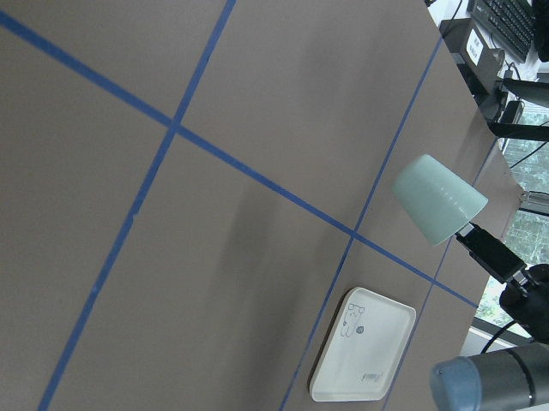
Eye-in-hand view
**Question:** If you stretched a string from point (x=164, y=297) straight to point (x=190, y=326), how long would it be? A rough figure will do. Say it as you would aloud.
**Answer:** Six centimetres.

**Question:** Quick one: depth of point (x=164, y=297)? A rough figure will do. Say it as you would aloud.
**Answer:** Forty-seven centimetres.

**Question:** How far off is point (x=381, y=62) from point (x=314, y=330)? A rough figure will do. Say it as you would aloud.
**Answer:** Forty-six centimetres.

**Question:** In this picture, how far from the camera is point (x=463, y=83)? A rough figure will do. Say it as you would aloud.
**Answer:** Eighty-three centimetres.

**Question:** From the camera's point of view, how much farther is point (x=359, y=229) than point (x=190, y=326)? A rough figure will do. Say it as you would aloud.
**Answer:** Twenty centimetres.

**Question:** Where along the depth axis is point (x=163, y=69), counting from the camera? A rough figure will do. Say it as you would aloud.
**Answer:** Forty centimetres.

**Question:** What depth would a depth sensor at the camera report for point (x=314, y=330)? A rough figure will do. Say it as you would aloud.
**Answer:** Sixty-nine centimetres.

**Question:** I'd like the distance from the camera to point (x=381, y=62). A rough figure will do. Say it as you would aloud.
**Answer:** Sixty-three centimetres.

